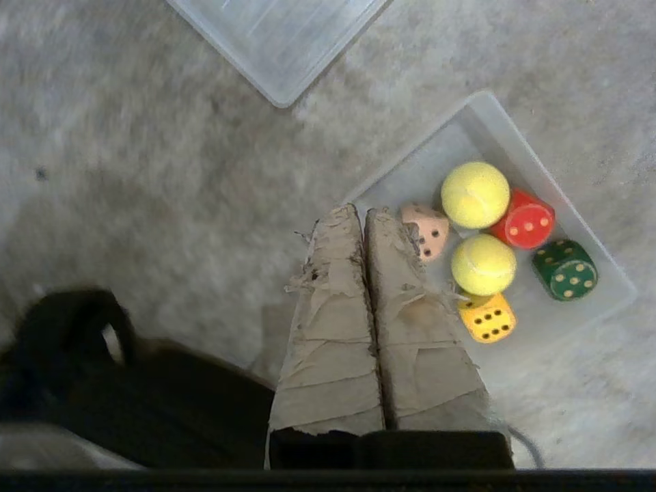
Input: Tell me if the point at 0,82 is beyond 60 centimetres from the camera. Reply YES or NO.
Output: NO
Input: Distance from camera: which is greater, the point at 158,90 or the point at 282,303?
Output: The point at 282,303
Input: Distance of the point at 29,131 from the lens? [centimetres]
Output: 46.6 centimetres
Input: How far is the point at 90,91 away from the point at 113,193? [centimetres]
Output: 10.7 centimetres
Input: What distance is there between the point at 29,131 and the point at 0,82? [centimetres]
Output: 5.4 centimetres
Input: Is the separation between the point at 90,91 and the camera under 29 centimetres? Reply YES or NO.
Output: NO
